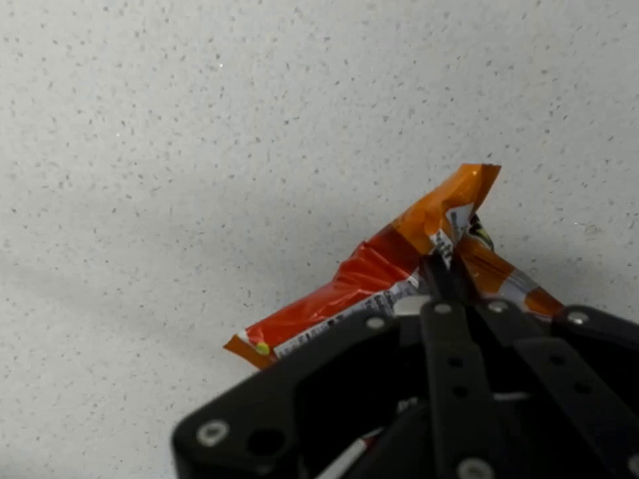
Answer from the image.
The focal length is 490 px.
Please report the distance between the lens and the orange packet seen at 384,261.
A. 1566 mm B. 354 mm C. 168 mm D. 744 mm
C. 168 mm
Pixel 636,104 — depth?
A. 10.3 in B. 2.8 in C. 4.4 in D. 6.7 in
A. 10.3 in
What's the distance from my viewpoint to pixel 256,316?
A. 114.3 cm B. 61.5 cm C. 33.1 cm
C. 33.1 cm
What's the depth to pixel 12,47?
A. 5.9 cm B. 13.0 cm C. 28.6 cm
C. 28.6 cm
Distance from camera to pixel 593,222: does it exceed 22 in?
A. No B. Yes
A. No
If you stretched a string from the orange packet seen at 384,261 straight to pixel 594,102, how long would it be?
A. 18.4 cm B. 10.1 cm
A. 18.4 cm
